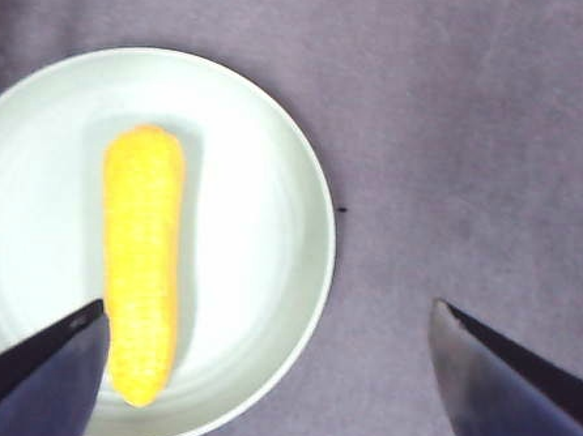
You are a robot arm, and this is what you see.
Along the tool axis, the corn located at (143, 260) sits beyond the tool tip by 13.0 centimeters.
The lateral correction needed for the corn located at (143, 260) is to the left.
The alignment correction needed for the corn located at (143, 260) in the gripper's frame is 5.9 centimeters to the left and 5.2 centimeters down.
